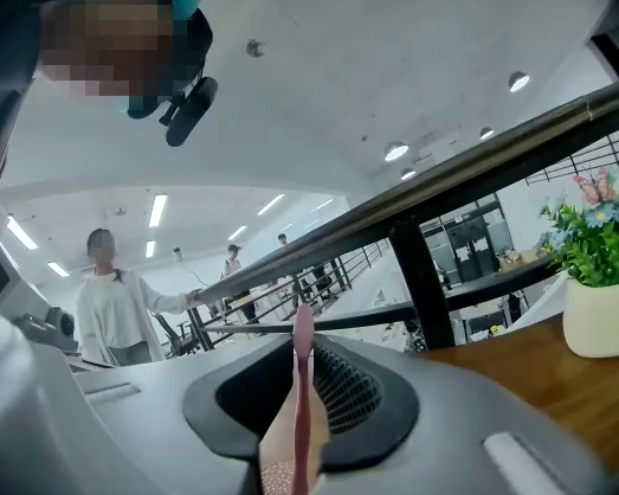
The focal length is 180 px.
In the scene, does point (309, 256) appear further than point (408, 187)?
Yes

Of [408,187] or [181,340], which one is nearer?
[408,187]

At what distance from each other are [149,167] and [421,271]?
6.852 ft

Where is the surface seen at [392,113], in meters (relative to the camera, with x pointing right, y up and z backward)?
(1.706, 2.733, -2.960)

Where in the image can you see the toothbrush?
(300, 410)

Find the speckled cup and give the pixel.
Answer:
(271, 484)

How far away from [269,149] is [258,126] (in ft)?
1.280

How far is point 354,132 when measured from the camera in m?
3.274

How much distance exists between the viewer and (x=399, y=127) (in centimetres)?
340.7

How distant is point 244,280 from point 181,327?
282.7 cm

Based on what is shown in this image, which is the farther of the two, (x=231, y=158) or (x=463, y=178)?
(x=231, y=158)

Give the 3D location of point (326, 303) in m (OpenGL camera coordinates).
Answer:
(0.254, -0.858, -2.657)

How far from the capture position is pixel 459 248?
15.795ft

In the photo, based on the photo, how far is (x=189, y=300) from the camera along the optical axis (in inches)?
39.67

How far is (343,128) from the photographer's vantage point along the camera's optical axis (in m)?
3.114

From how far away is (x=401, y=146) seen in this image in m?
2.738

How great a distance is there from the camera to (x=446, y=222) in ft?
16.880

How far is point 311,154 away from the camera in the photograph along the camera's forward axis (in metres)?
3.177

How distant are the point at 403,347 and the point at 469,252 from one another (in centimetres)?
372.9
